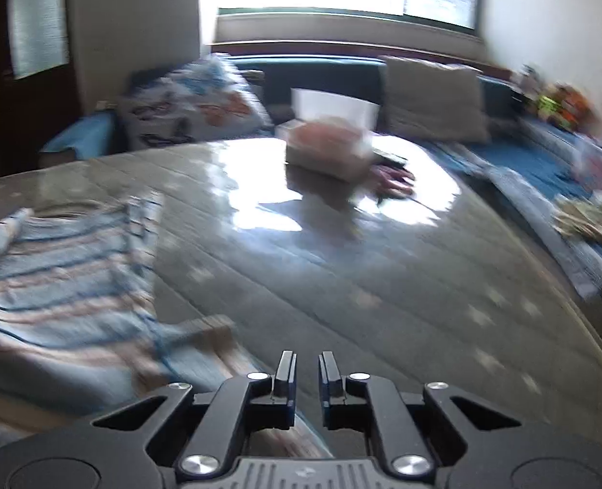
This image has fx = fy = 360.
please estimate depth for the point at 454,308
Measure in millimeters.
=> 256
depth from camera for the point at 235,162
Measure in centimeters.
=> 48.0
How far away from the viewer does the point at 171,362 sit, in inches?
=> 8.4
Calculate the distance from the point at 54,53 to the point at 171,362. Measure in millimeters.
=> 2659
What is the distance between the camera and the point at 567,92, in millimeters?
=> 1489
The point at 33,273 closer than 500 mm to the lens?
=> Yes
